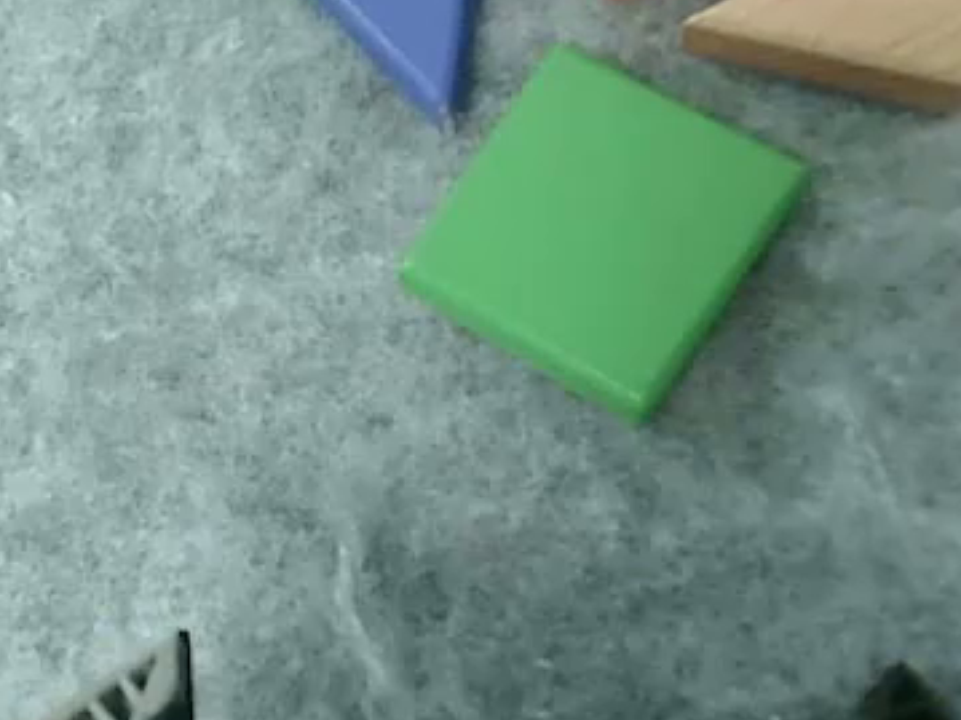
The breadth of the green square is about 3.4 centimetres.
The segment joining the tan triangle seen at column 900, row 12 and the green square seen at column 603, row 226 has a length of 4.1 centimetres.
